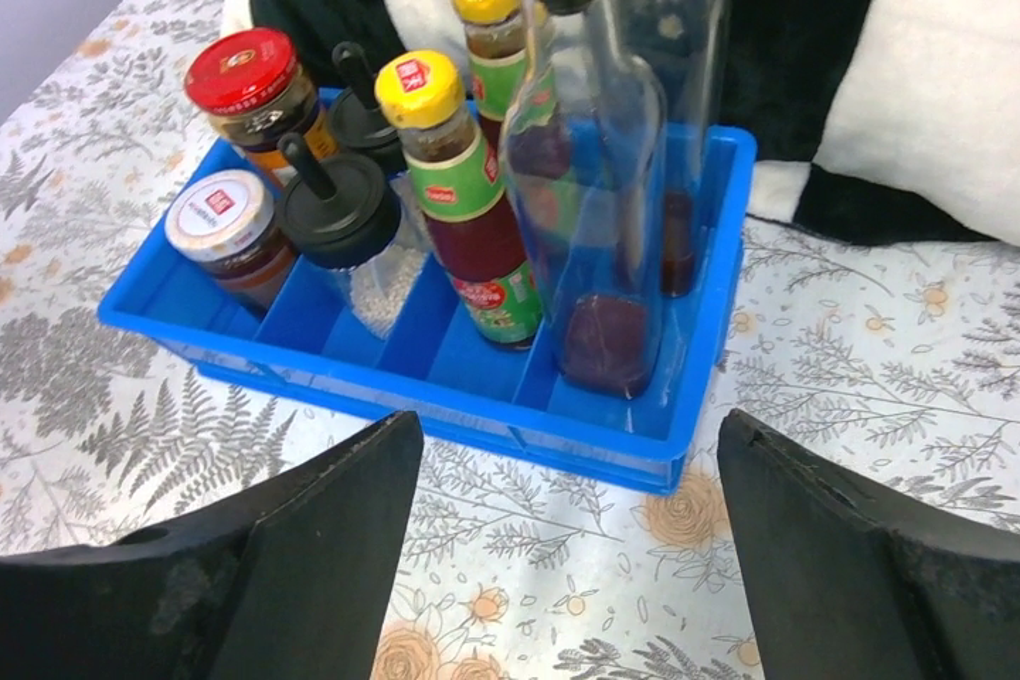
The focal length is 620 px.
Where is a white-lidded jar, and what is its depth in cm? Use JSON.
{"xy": [224, 233], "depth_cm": 34.2}
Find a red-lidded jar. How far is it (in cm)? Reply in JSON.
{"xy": [248, 85], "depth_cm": 33.5}
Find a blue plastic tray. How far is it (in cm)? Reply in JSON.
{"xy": [628, 449], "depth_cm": 26.9}
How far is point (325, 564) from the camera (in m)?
0.095
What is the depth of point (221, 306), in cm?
42.4
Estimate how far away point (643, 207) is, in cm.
22.9
